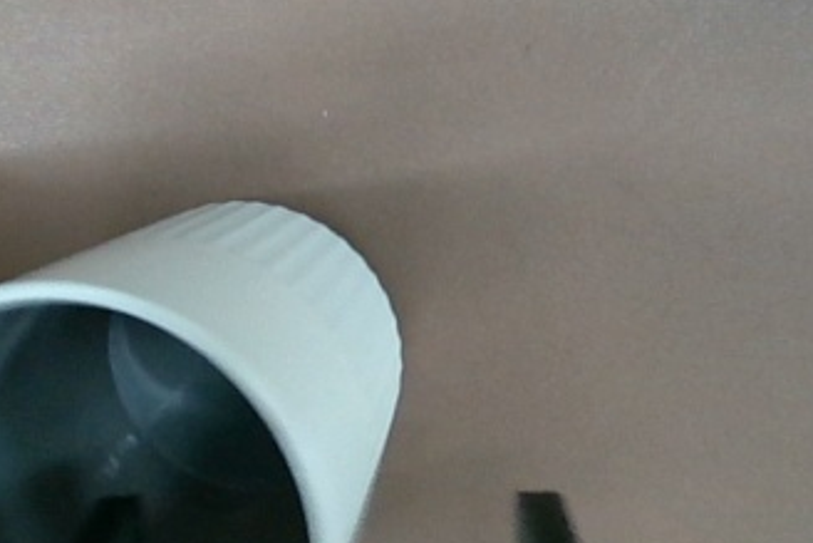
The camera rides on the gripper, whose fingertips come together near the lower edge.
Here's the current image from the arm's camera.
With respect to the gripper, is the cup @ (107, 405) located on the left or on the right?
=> My answer: left.
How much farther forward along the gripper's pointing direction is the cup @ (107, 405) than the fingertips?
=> About 59mm along the axis.
